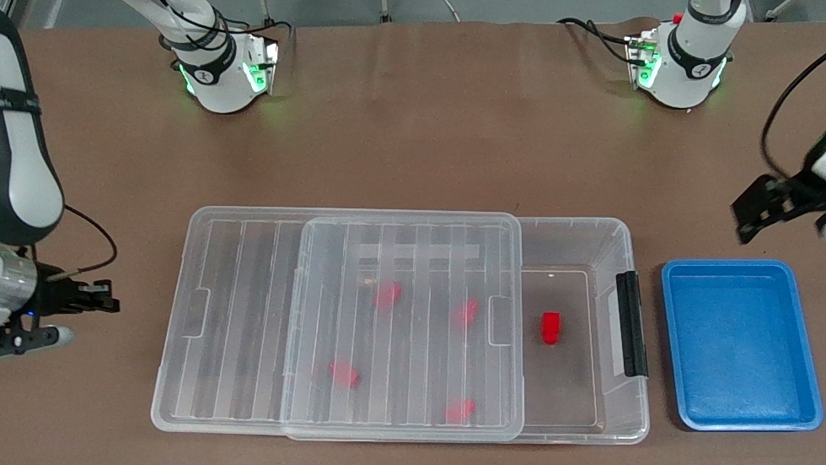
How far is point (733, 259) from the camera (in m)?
1.136
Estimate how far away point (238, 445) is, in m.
1.036
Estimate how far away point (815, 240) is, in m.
1.169
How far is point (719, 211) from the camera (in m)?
1.194
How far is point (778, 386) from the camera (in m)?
1.059
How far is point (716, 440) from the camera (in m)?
1.021
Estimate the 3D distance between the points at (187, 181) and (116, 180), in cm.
15.9
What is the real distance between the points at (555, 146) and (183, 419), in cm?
92.2
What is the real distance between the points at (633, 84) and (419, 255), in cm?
72.7
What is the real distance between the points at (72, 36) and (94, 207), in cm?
49.7
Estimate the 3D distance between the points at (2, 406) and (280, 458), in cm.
54.9
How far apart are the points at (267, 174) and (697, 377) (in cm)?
99.5
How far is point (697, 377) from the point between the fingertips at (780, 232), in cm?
50.8
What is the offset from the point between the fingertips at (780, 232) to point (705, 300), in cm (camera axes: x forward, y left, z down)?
49.4, -14.1, 9.7
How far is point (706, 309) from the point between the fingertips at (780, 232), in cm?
52.3
